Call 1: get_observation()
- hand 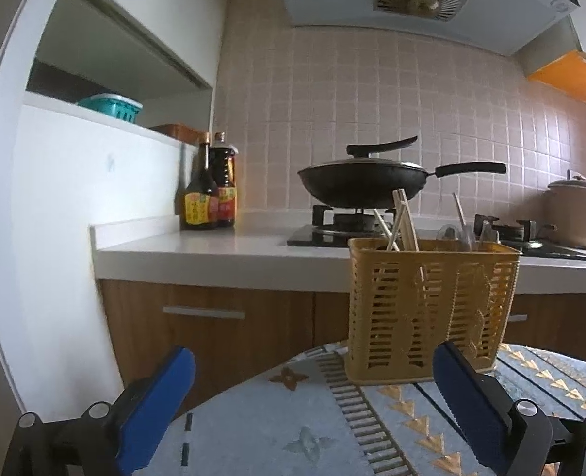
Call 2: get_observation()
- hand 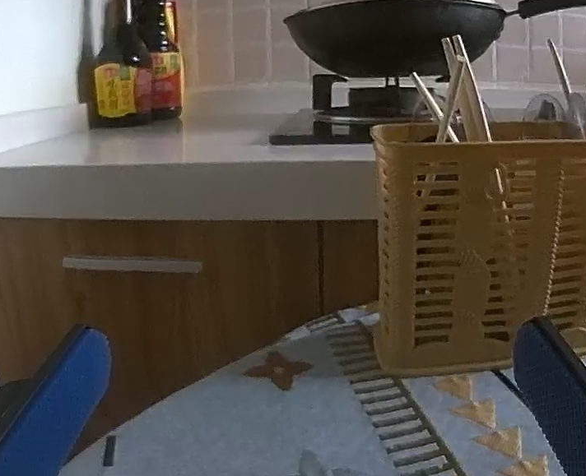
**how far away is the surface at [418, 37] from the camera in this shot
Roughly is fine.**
551 mm

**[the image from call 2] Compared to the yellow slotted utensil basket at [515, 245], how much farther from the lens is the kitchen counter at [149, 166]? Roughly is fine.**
146 mm

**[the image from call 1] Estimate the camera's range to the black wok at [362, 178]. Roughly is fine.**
578 mm

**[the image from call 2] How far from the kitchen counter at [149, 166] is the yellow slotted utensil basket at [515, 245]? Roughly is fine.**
293 mm

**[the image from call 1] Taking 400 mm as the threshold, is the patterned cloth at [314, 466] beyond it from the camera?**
no

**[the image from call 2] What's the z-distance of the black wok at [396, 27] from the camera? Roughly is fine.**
542 mm

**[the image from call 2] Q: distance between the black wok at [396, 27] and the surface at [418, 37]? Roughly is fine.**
32 mm

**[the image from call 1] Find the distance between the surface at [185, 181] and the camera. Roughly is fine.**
825 mm

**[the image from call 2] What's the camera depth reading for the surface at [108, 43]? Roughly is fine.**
723 mm

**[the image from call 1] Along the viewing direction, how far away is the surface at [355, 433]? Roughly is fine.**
208 mm

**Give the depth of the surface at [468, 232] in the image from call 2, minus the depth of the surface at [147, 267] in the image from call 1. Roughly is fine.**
-172 mm

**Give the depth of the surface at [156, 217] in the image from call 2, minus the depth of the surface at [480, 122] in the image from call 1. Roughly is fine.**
-456 mm

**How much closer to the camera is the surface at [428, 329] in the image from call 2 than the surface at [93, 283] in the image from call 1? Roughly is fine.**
158 mm

